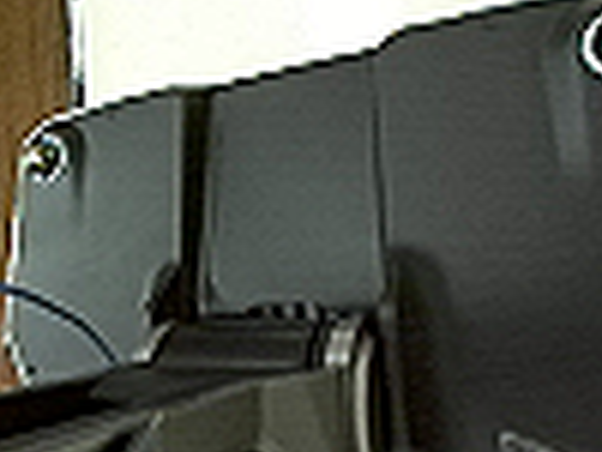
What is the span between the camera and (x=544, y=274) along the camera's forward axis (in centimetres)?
39.8

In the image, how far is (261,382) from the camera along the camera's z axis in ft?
0.931

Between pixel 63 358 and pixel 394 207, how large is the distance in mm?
361

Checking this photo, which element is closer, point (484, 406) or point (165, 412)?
point (165, 412)

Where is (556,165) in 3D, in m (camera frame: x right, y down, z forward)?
(0.181, -0.043, 0.404)

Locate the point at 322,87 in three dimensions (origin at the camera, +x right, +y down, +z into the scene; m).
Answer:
(0.019, -0.131, 0.515)

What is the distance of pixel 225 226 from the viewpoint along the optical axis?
52.9 centimetres

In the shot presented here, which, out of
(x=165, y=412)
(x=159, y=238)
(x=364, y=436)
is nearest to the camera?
(x=165, y=412)

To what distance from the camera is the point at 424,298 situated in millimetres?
405

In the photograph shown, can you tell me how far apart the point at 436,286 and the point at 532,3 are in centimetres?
21.4

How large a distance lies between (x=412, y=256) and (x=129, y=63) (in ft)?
2.156

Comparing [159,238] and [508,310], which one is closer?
[508,310]

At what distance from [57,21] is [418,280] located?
0.891 m

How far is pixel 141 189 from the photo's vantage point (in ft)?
1.763

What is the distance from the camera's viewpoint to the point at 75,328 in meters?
0.535

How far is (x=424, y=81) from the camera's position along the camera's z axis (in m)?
0.434

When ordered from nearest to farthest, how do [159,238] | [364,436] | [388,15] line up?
[364,436] < [159,238] < [388,15]

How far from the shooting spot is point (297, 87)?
53.1 cm

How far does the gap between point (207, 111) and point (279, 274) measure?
0.197 metres

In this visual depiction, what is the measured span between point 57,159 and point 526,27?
464 millimetres

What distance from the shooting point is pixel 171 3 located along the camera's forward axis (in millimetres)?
853

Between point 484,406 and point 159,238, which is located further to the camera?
point 159,238

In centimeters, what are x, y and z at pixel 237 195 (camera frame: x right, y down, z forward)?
(-6.3, -3.0, 53.2)
